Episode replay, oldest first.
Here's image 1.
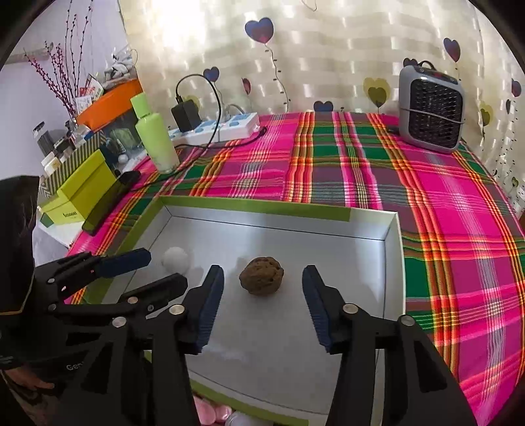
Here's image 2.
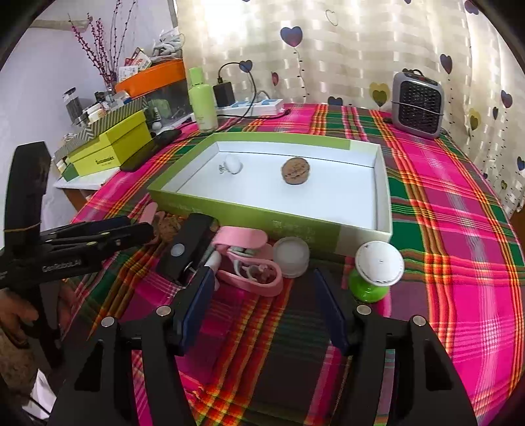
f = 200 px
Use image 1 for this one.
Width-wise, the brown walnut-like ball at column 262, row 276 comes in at 1 in.
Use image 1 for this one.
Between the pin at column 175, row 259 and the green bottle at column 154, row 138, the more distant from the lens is the green bottle.
